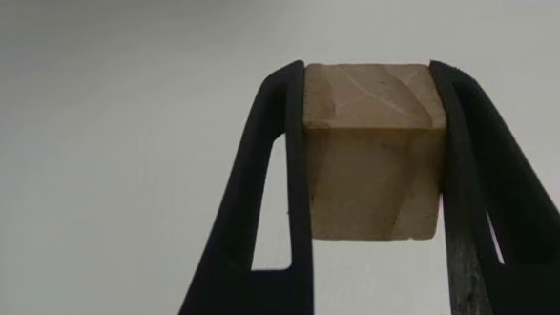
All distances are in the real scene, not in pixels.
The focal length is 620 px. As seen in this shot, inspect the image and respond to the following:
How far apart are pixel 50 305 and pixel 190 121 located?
0.325ft

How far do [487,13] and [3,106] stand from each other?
0.195 m

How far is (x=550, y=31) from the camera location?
228mm

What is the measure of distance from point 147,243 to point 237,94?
0.236ft

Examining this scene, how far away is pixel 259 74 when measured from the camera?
9.47 inches

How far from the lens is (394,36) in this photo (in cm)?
23.3

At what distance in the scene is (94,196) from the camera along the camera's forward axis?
257 millimetres

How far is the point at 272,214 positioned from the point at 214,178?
0.090ft

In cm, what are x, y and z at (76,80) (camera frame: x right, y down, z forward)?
(-8.0, -3.1, 24.7)

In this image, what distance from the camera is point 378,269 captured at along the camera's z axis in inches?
9.98

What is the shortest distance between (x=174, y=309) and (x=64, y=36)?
119mm

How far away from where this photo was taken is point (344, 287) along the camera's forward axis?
0.256 meters

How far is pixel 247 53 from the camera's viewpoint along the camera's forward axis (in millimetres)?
239

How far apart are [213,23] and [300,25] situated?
0.111ft

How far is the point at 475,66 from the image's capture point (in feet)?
0.766

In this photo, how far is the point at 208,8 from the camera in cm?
23.7

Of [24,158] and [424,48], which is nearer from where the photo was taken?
[424,48]

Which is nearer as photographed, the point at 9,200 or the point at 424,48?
the point at 424,48

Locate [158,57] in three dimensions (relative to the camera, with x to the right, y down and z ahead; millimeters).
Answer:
(-47, -40, 243)

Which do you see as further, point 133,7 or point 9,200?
point 9,200

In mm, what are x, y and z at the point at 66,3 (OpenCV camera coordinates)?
(-83, -61, 241)
